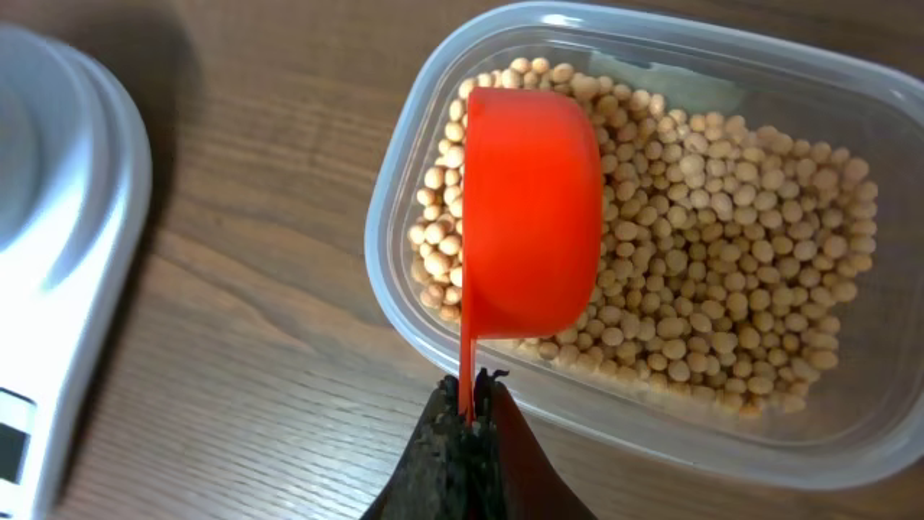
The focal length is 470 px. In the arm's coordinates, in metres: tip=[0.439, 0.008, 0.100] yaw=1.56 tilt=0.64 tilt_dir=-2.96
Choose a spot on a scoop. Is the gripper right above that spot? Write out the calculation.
Scoop: at (530, 202)
Spot straight below the gripper: (493, 387)
Offset right in the picture ~ 0.017 m
Offset up in the picture ~ 0.046 m
Picture right, in the arm's axes = (cos(yaw), sin(yaw)) = (cos(1.56), sin(1.56)) = (0.011, 1.000)
Picture up, in the arm's axes = (-sin(yaw), cos(yaw)) = (-1.000, 0.011)
Move = offset right * picture right + offset up * picture up = 0.017 * (0.011, 1.000) + 0.046 * (-1.000, 0.011) = (-0.046, 0.018) m
Target = tip + move = (0.439, 0.008) + (-0.046, 0.018) = (0.393, 0.026) m
Length of the move = sqrt((-0.046)**2 + 0.018**2) = 0.049 m
Lined up (within 0.02 m)? 0.049 >= 0.02, so no
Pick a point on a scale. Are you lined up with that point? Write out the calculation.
Scale: at (75, 152)
Spot straight below the gripper: (493, 387)
Offset right in the picture ~ -0.178 m
Offset up in the picture ~ 0.099 m
Picture right, in the arm's axes = (cos(yaw), sin(yaw)) = (cos(1.56), sin(1.56)) = (0.011, 1.000)
Picture up, in the arm's axes = (-sin(yaw), cos(yaw)) = (-1.000, 0.011)
Move = offset right * picture right + offset up * picture up = -0.178 * (0.011, 1.000) + 0.099 * (-1.000, 0.011) = (-0.101, -0.177) m
Target = tip + move = (0.439, 0.008) + (-0.101, -0.177) = (0.338, -0.169) m
Length of the move = sqrt((-0.101)**2 + (-0.177)**2) = 0.204 m
Lined up (within 0.02 m)? 0.204 >= 0.02, so no
